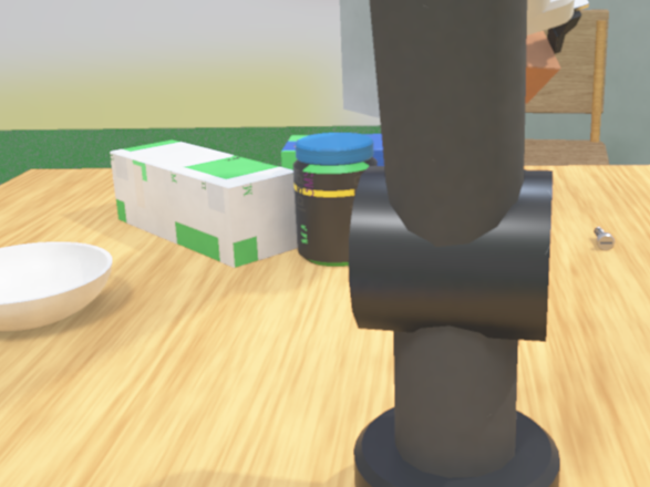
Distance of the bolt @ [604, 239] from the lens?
~72.1 centimeters

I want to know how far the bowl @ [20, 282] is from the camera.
~68.5 centimeters

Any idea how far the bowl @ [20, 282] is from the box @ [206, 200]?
~16.5 centimeters

